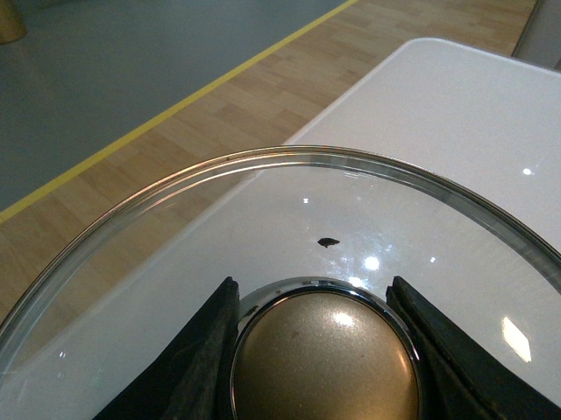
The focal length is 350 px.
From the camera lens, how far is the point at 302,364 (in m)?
0.074

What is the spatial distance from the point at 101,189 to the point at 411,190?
1431 mm

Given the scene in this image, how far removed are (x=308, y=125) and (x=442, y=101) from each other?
0.569 feet

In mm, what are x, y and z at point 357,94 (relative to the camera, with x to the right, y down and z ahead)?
(98, -153, 443)

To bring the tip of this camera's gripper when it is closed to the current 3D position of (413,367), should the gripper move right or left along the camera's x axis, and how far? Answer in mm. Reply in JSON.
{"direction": "right", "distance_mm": 21}

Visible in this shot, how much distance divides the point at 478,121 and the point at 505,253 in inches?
12.10

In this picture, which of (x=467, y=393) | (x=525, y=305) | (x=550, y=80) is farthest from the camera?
(x=550, y=80)

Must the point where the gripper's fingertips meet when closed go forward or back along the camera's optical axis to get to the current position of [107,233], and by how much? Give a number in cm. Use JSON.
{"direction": "forward", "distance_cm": 5.7}

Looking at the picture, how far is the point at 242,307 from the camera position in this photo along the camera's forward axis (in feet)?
0.273

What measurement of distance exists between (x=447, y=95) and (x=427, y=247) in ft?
1.121

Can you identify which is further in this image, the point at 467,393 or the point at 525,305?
the point at 525,305

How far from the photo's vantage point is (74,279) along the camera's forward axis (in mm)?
152

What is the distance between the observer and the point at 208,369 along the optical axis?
6.7cm

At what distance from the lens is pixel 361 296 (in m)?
0.083

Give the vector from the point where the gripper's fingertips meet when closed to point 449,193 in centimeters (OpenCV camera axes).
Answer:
(7.3, -3.1, 6.6)

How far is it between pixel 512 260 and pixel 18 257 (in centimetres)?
143.2

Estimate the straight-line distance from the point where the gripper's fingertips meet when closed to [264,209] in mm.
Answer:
102

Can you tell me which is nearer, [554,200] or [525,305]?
[525,305]

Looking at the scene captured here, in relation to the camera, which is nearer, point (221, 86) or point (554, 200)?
point (554, 200)

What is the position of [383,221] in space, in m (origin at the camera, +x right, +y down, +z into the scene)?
(0.054, 0.004, 0.182)

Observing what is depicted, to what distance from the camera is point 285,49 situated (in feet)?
6.856

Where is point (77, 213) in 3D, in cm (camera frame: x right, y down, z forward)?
(-75.8, -0.4, 130.4)

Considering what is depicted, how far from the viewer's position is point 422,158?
368mm

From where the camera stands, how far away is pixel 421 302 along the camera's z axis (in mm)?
86

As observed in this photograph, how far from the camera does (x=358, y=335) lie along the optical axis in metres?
0.078

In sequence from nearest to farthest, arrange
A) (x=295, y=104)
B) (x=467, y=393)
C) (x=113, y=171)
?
1. (x=467, y=393)
2. (x=113, y=171)
3. (x=295, y=104)
